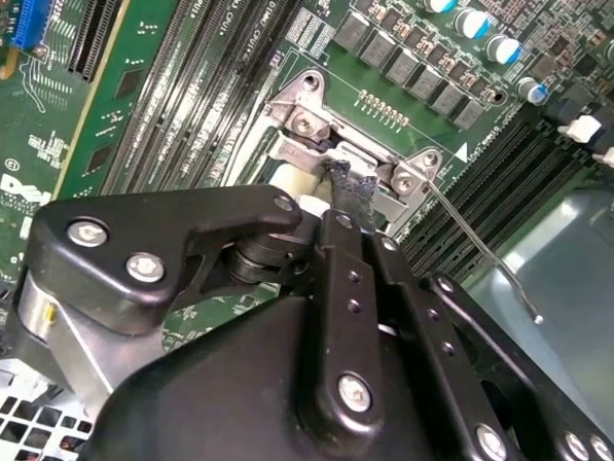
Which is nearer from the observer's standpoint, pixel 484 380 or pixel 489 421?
pixel 489 421

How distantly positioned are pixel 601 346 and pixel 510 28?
0.373 feet

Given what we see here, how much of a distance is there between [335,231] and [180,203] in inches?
1.70

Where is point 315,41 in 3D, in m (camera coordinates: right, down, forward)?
(0.003, -0.063, 0.135)

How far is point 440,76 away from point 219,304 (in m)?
0.14

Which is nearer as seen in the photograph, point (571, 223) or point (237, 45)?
point (237, 45)

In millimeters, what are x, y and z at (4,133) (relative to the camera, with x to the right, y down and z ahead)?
(-112, -36, 150)

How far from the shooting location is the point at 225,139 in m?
0.15

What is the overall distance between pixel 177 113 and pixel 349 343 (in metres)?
0.11

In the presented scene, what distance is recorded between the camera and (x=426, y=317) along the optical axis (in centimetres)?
9.2

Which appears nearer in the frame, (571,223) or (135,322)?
(135,322)

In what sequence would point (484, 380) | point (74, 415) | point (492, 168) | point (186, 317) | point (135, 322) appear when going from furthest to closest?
point (74, 415), point (186, 317), point (492, 168), point (484, 380), point (135, 322)

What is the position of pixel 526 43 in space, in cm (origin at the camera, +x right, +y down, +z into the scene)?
(7.5, -6.4, 13.7)

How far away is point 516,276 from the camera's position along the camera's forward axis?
185mm

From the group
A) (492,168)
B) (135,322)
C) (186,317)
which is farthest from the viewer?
(186,317)

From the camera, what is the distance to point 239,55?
136 millimetres

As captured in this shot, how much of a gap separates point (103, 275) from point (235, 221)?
1.43 inches

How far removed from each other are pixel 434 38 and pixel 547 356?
12.4cm

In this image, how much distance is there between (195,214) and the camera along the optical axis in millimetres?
90

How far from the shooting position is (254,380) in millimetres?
65

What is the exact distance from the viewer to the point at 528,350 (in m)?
0.16

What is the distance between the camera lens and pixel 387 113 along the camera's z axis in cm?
14.9

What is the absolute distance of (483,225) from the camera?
0.18 m
